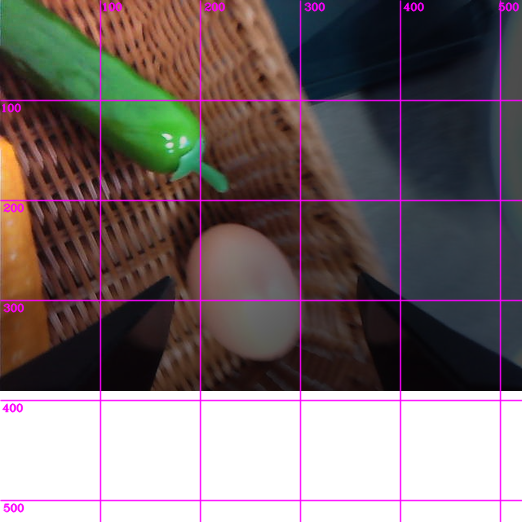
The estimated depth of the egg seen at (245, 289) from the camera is 15 cm.
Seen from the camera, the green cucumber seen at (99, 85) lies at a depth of 14 cm.
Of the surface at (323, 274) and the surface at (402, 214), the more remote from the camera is the surface at (402, 214).
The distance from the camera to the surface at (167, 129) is 14 cm.
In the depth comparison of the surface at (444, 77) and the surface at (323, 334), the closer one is the surface at (323, 334).
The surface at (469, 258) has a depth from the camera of 27 cm.
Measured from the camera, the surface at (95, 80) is 14 cm away.
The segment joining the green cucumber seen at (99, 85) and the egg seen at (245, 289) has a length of 10 cm.
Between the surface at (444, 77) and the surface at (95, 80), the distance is 25 cm.
